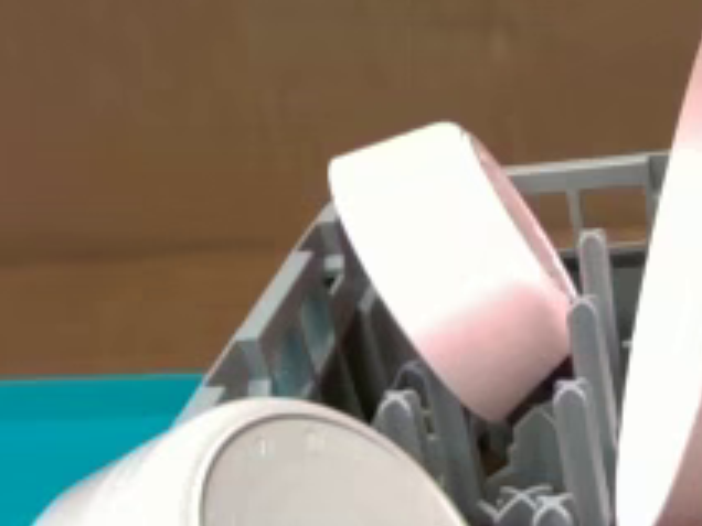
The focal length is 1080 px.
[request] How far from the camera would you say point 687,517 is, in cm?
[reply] 24.5 centimetres
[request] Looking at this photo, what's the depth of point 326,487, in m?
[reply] 0.262 metres
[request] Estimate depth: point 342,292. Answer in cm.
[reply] 44.2 centimetres
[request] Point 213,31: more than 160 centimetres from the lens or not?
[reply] no
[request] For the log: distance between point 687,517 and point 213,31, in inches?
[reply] 19.1 inches
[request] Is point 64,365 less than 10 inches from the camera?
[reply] no
